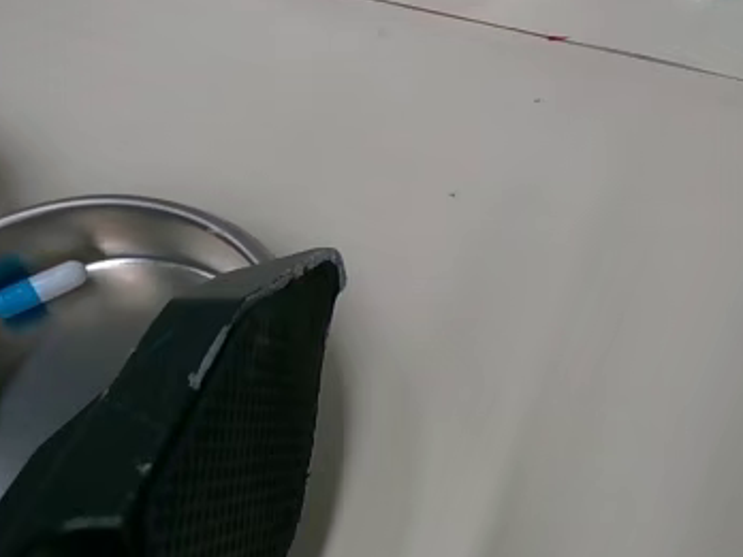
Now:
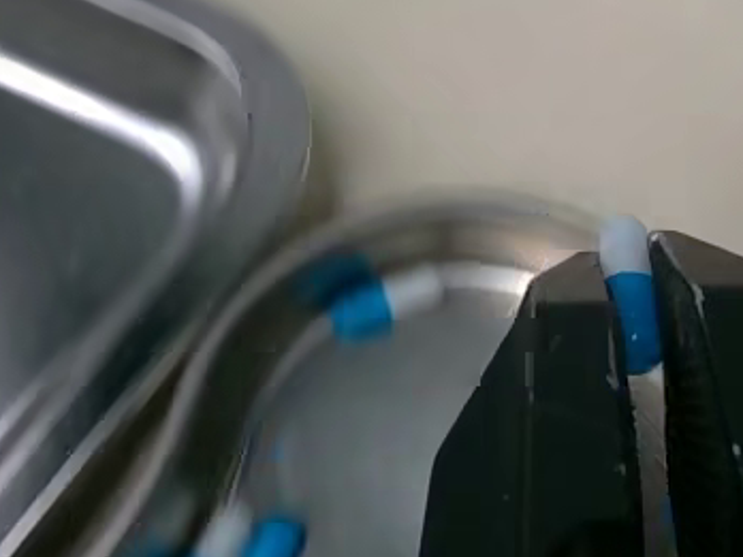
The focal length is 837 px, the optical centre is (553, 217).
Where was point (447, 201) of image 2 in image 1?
[80, 205]
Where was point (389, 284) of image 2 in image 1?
[40, 275]
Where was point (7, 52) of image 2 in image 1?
out of view
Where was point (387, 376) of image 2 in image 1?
[37, 343]
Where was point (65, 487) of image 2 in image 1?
out of view
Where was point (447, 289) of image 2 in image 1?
[86, 272]
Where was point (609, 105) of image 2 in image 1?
[252, 131]
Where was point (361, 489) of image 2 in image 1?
[7, 425]
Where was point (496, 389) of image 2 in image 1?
on the gripper
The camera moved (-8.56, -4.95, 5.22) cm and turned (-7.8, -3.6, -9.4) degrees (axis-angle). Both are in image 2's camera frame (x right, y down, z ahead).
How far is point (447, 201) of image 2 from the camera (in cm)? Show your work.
In image 1: (80, 205)
Lens distortion: small
Corrected for the turn = (80, 205) rotated by (7.8, 3.6, 9.4) degrees = (157, 21)
Parallax in x = 157 - 447 = -290 px
Pixels from centre = 157 - 553 = -396 px
Depth = (focal length * move right - pixels from centre * move ahead) / parallax = (837 * (-8.56) - (-396) * 5.22) / (-290) = (-7164.72 - (-2067.12)) / (-290) = -5097.6 / (-290) = 17.6 cm
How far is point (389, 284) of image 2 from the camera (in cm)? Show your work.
In image 1: (40, 275)
Lens distortion: small
Corrected for the turn = (40, 275) rotated by (7.8, 3.6, 9.4) degrees = (113, 83)
Parallax in x = 113 - 389 = -276 px
Pixels from centre = 113 - 553 = -440 px
Depth = (focal length * move right - pixels from centre * move ahead) / parallax = (837 * (-8.56) - (-440) * 5.22) / (-276) = (-7164.72 - (-2296.8)) / (-276) = -4867.92 / (-276) = 17.6 cm
